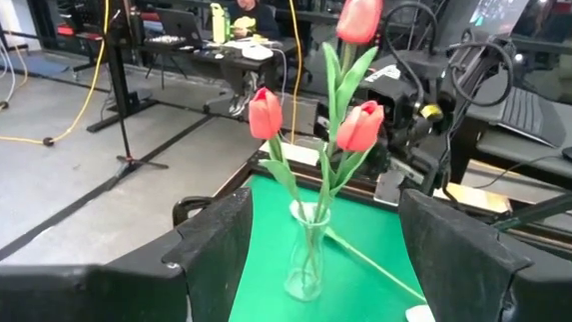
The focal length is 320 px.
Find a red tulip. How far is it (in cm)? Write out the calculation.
Pixel: (358, 130)
Endpoints: (346, 150), (379, 105)
Apparent span = sqrt((379 - 346)^2 + (150 - 105)^2) = 56 px
Physical span ≈ 4.7 cm
Depth = focal length * physical span / apparent span = 320 * 4.7 / 56 = 26.9 cm
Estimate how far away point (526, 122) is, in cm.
90.1
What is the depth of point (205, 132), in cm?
264.7
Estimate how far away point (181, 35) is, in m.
2.196
